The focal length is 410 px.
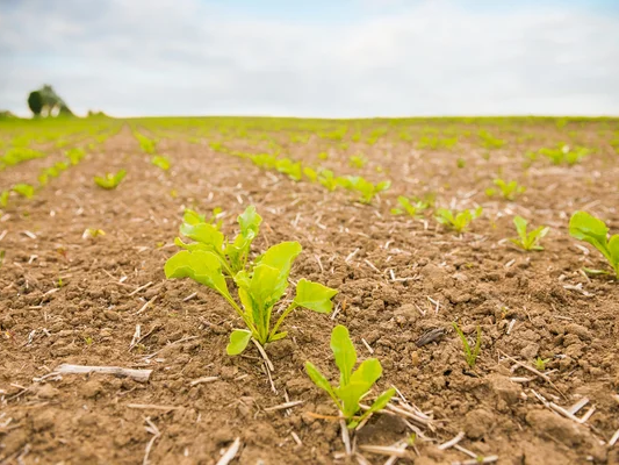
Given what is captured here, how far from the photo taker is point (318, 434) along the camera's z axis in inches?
62.2

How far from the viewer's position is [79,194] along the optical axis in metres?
5.33

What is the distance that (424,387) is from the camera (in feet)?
5.88

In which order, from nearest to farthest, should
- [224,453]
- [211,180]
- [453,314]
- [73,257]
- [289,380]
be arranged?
[224,453] < [289,380] < [453,314] < [73,257] < [211,180]

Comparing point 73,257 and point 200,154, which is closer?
point 73,257

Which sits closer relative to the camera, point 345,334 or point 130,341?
point 345,334

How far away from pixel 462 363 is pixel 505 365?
202 millimetres

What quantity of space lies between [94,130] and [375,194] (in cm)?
1814

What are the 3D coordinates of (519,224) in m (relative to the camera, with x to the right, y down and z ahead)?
(1.57, -0.06, 3.04)

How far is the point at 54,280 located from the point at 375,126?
16852 mm

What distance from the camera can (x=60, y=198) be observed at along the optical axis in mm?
5176

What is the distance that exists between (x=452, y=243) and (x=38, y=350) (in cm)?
274

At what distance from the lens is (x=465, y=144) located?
35.5ft

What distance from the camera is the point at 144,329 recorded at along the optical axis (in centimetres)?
221

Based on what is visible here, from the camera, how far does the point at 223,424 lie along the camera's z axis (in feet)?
5.27

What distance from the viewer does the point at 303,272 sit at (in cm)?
264

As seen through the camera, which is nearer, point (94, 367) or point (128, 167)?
point (94, 367)

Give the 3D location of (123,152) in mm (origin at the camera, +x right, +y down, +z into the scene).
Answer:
(-4256, -1825, 9519)

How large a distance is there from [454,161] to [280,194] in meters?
4.72

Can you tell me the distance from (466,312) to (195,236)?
5.11 feet

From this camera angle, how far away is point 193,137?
12.9 meters

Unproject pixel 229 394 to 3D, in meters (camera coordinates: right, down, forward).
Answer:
(-0.34, 0.68, 1.75)

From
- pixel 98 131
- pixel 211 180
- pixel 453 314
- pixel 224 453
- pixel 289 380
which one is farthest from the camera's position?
pixel 98 131
